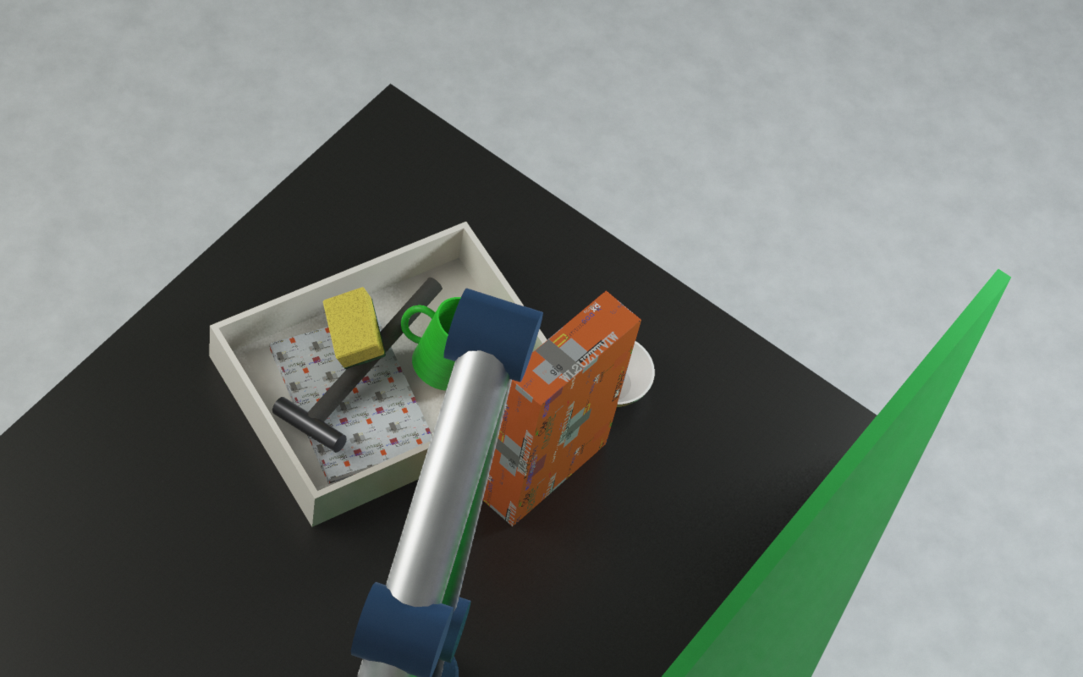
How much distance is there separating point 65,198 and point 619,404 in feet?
5.020

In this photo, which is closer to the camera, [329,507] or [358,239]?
[329,507]

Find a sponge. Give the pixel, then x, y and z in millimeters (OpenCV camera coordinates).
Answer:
(354, 327), at (-252, -14, 3210)

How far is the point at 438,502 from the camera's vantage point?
246.7cm

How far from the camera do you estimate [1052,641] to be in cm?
413.1

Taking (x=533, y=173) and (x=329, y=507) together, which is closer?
(x=329, y=507)

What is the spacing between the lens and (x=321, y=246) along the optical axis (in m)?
3.401

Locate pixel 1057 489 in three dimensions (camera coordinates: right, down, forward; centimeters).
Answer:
(93.1, 27.3, 430.7)

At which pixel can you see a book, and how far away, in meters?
[363,415], 3.235 meters

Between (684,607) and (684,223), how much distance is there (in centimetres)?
149.9

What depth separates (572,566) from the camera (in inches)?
124.61

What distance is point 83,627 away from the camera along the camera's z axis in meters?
3.029

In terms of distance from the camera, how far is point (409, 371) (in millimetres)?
3300

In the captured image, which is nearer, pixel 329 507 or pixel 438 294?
pixel 329 507

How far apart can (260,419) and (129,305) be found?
46.31 inches

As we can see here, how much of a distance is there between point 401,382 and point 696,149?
4.977 ft

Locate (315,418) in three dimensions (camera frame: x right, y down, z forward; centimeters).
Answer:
(-30.3, 10.7, 319.3)

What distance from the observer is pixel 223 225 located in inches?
173.23

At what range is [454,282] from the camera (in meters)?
3.392
